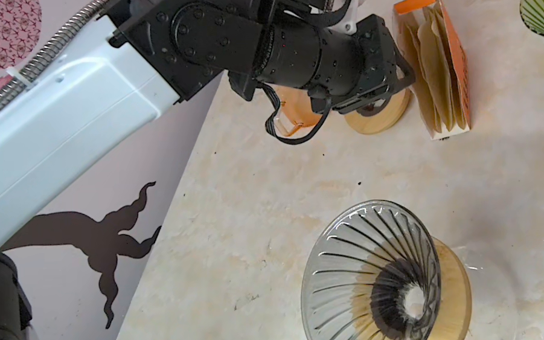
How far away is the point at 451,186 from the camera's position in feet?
1.424

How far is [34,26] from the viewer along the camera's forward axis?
75.2cm

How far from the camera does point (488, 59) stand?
454 mm

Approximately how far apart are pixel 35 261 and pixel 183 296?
0.827 ft

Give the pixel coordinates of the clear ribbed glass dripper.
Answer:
[370,290]

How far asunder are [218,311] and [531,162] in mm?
467

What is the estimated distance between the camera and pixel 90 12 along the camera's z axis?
297mm

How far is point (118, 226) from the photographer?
85.5 cm

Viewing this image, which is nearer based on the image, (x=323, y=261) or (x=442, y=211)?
(x=323, y=261)

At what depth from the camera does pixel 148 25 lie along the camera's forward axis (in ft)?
0.880

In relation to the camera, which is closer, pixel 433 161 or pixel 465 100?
pixel 465 100

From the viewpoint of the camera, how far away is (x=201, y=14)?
0.890 feet

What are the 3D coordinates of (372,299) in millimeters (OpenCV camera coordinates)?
(81, 96, 316)

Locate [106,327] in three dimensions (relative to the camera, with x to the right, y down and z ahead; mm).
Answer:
(-280, 264, 849)

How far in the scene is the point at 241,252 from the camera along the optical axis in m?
0.646

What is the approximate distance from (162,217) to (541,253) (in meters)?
0.727

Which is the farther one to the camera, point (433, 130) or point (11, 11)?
point (11, 11)

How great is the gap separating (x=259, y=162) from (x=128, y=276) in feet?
1.170
